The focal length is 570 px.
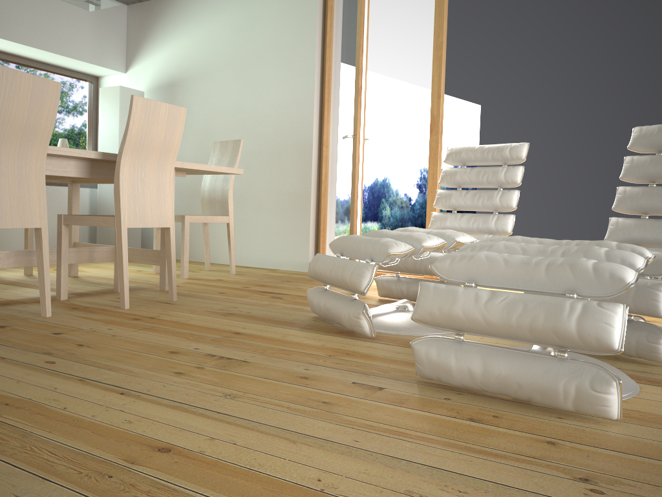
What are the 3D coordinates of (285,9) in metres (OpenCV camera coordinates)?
(-0.38, -1.82, 4.72)

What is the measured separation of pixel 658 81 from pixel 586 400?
2.89 m

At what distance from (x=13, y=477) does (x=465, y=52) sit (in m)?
3.87

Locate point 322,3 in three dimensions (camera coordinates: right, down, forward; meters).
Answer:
(-0.07, -1.84, 4.63)

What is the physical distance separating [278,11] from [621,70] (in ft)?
8.71

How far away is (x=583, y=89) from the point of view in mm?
3759

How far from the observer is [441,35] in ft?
13.8

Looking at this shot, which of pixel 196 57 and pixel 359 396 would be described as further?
pixel 196 57

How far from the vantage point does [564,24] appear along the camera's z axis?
3.81 meters

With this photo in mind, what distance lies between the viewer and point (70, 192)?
385 centimetres

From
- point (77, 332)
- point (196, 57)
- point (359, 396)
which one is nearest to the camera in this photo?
point (359, 396)

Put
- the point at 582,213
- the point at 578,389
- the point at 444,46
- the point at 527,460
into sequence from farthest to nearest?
the point at 444,46 > the point at 582,213 > the point at 578,389 > the point at 527,460

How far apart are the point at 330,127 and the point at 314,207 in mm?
658

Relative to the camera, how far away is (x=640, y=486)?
1.09 m

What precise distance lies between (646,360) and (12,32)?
4982 millimetres

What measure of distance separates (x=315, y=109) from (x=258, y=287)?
1662 millimetres

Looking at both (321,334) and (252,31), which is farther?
(252,31)

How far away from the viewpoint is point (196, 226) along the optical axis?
522 cm

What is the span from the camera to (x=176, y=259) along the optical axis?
535 centimetres

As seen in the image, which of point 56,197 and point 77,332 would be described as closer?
point 77,332

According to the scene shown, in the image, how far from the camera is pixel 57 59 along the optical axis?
5.17 metres

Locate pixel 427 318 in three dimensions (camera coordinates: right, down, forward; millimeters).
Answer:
(277, 252, 1654)

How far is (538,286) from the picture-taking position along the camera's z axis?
1.58 m
